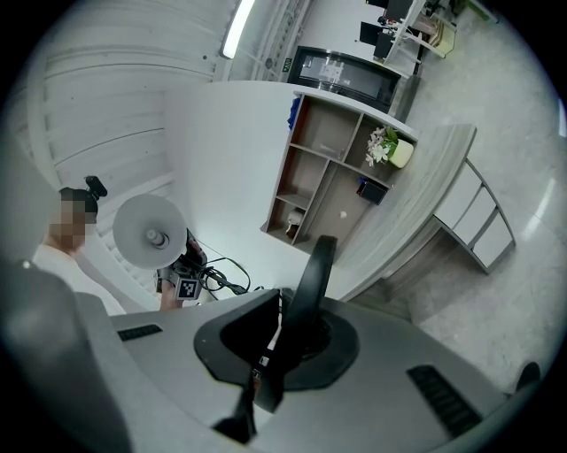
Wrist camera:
<question>Tell me how far into the scene the surface at 352,213 sits, measured from the camera.</question>
<answer>Approx. 31.7 in</answer>
<question>Now find how far the surface at 288,177 is from the surface at 241,179.</question>
<answer>Approx. 16.2 in</answer>
<question>The surface at 313,174 or the surface at 352,146: which one is nearer the camera?</question>
<answer>The surface at 352,146</answer>
<question>For this image, determine the depth of the surface at 205,218.</question>
<answer>Approx. 58.7 in</answer>
<question>Which is closest to the camera between the surface at 241,179 and the surface at 288,177?</question>
<answer>The surface at 288,177</answer>
<question>what is distance of the surface at 267,248 to the camera</question>
<answer>Approx. 52.7 in</answer>
